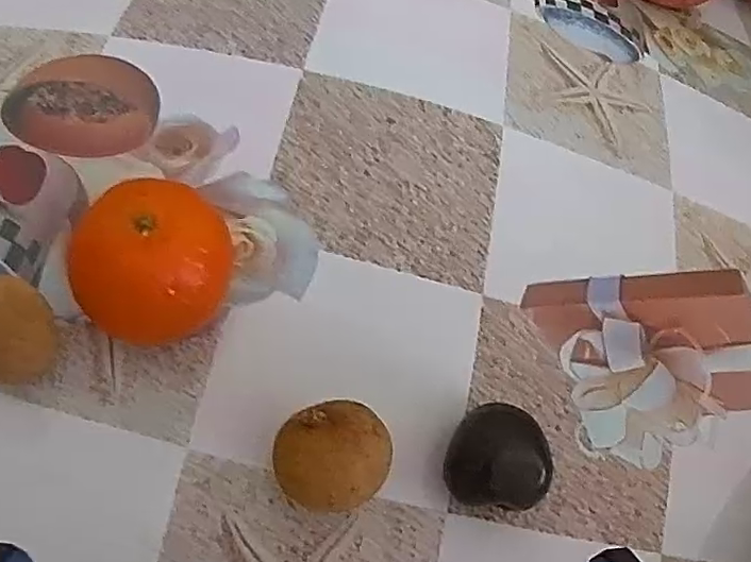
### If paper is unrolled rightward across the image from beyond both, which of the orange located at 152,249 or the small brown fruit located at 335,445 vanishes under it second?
the small brown fruit

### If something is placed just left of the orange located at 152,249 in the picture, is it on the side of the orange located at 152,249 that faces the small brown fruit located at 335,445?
no

